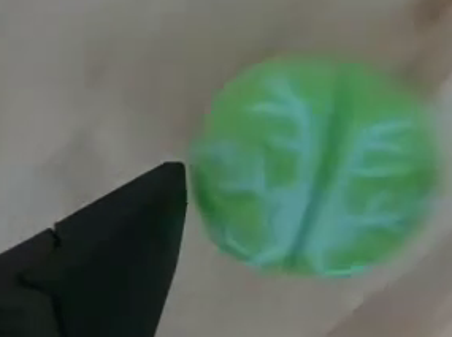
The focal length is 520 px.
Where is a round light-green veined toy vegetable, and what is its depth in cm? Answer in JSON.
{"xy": [313, 149], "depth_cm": 9.9}
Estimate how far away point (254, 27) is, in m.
0.127
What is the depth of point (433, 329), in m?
0.160
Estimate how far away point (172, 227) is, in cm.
9.7
